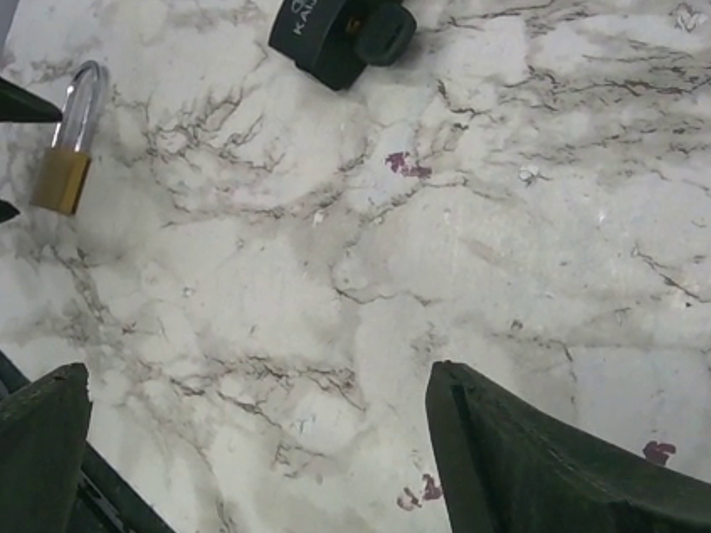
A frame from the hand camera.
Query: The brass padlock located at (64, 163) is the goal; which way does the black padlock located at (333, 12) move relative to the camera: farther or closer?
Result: farther
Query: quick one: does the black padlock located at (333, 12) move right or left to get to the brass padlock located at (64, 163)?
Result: left
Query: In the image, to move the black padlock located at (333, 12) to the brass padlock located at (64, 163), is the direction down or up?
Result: down
